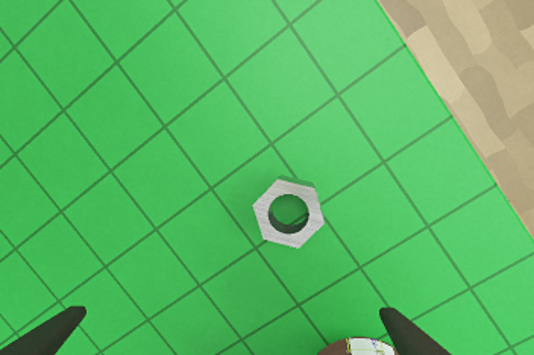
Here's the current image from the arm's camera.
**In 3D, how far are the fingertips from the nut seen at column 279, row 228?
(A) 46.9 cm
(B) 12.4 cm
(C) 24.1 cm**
(B) 12.4 cm

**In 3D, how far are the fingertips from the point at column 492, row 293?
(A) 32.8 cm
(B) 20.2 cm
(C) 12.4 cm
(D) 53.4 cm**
(B) 20.2 cm

